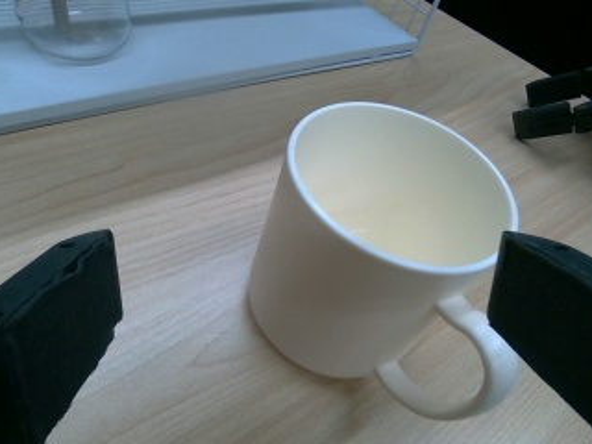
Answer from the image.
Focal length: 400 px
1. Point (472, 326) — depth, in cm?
12.2 centimeters
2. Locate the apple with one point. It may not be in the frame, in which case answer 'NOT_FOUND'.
NOT_FOUND
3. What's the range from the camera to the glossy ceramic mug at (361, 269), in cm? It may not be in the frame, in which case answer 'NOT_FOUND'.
12.0 centimeters
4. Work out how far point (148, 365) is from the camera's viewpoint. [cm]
16.6 centimeters
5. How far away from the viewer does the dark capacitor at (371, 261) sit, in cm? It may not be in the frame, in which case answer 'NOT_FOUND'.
NOT_FOUND
